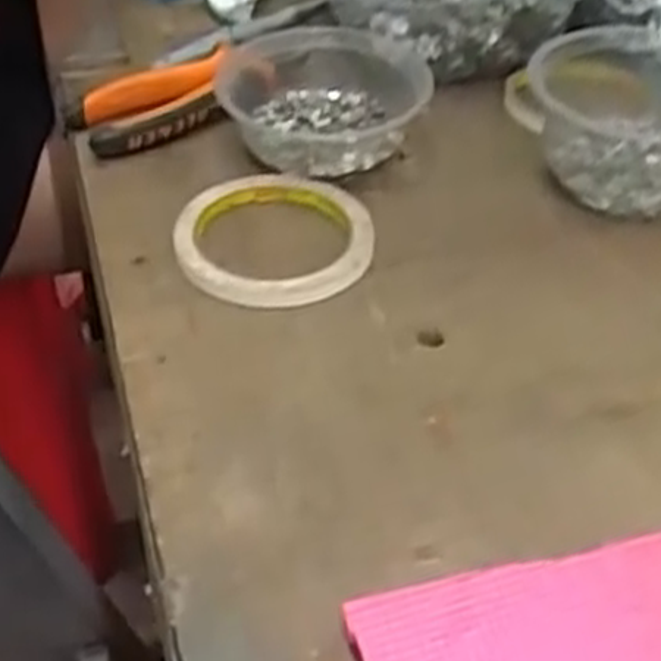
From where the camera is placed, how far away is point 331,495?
45.4 cm

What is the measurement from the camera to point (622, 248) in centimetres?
57.5

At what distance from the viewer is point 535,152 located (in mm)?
613

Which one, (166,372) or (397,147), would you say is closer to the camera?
(166,372)

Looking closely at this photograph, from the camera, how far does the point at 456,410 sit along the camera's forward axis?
0.483 m

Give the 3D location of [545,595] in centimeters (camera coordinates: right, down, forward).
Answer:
(7.5, 9.2, 40.6)

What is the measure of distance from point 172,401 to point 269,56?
248mm

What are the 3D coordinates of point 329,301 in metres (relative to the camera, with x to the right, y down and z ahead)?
(0.000, -0.013, 0.533)

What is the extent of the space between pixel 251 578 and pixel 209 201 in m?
0.222

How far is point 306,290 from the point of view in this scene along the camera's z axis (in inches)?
21.13

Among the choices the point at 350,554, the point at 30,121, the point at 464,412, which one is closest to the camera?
the point at 350,554

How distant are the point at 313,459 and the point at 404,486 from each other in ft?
0.125

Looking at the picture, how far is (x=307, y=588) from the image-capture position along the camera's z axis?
0.422 meters

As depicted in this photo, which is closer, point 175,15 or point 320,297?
point 320,297

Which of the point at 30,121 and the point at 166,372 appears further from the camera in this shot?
the point at 30,121

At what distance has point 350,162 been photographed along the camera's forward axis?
23.55 inches

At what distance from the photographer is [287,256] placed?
0.554 m

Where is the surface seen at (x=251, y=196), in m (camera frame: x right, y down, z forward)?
(-0.041, -0.069, 0.588)

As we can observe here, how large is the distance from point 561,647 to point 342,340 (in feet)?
0.569

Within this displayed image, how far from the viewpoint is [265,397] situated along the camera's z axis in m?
0.491

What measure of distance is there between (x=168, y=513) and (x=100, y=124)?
0.262 meters

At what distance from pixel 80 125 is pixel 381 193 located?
0.570 feet

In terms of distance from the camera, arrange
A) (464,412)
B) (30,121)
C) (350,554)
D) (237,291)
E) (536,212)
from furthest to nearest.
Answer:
1. (30,121)
2. (536,212)
3. (237,291)
4. (464,412)
5. (350,554)
